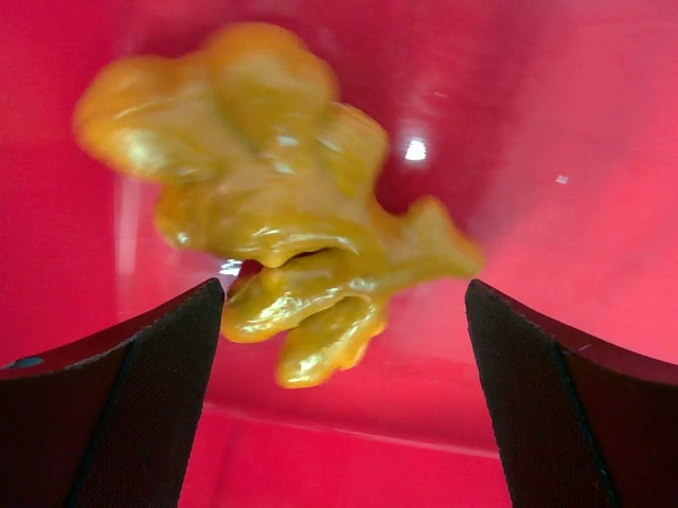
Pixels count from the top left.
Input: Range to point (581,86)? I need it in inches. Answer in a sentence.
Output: The depth is 5in.
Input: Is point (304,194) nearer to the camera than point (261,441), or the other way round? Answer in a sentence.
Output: Pretty sure it's point (304,194).
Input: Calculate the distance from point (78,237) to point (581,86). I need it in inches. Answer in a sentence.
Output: I'd say 7in.
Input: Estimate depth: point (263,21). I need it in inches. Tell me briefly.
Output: 5in, roughly.
